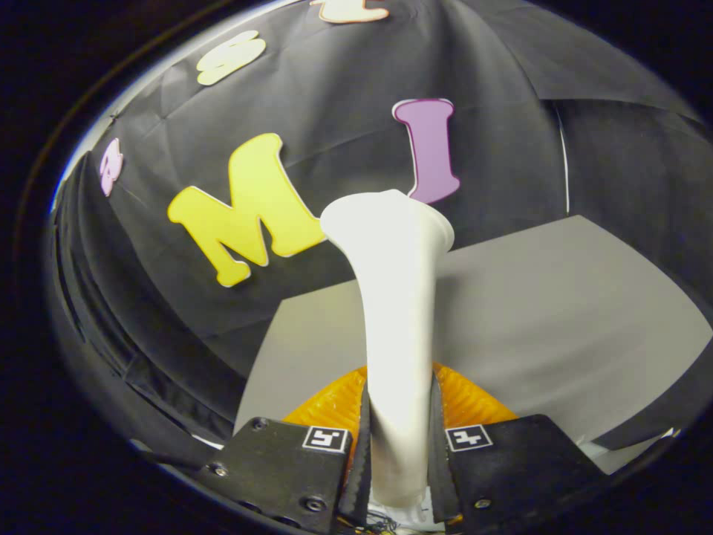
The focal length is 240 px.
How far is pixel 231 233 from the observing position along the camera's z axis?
1.687 feet

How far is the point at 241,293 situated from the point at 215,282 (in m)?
0.09

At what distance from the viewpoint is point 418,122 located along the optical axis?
0.43 m

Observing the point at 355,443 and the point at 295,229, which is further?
the point at 295,229

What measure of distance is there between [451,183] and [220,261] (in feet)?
2.05

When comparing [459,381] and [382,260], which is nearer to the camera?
[459,381]

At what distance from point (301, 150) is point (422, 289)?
1.502 ft

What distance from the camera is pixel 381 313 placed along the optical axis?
0.426 feet

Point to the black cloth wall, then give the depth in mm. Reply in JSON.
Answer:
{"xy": [338, 96], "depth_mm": 381}

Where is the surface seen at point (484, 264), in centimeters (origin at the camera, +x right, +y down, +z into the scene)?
(15.6, -0.4, 26.4)

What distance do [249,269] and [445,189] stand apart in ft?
1.78

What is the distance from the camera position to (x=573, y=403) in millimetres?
84

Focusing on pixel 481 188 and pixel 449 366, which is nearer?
pixel 449 366

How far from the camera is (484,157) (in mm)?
471

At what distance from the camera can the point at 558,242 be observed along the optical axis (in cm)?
23.1

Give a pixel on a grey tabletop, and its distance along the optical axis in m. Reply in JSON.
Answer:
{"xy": [575, 320], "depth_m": 0.137}

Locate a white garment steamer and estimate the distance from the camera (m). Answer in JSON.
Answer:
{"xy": [396, 297], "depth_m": 0.132}

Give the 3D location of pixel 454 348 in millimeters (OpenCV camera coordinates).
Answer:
(83, 82, 185)

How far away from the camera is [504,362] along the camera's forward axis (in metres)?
0.15

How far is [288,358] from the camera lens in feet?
0.87
